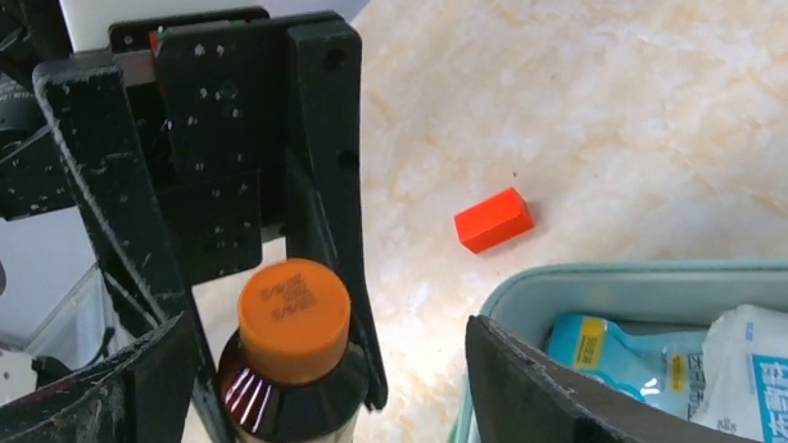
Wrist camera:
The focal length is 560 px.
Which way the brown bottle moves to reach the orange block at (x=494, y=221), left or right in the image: right.
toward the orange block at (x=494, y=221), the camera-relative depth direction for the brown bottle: farther
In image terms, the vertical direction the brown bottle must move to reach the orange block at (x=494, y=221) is up.
